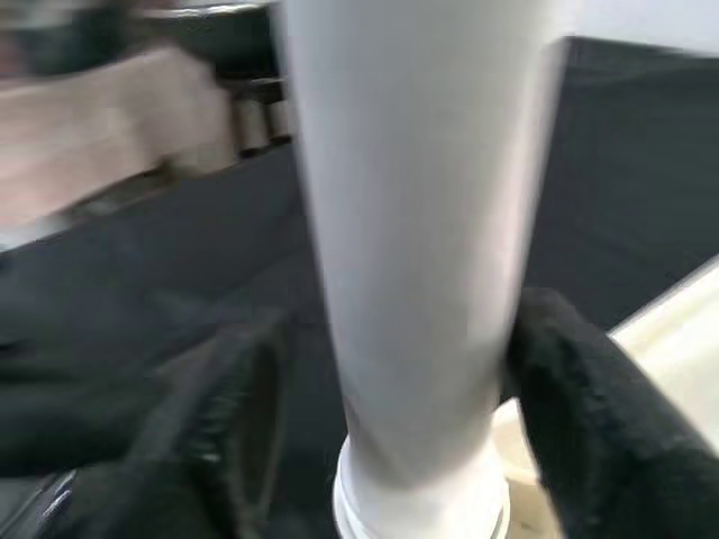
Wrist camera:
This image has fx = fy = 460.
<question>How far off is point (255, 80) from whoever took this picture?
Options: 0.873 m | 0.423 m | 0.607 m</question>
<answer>0.873 m</answer>
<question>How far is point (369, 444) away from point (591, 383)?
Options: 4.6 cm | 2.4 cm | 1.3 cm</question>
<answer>4.6 cm</answer>
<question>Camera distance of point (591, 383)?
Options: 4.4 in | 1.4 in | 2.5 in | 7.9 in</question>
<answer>2.5 in</answer>
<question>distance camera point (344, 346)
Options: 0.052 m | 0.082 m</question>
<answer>0.082 m</answer>
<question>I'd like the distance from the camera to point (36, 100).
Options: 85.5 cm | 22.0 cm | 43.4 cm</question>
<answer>85.5 cm</answer>
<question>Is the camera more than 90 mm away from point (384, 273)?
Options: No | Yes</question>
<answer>No</answer>
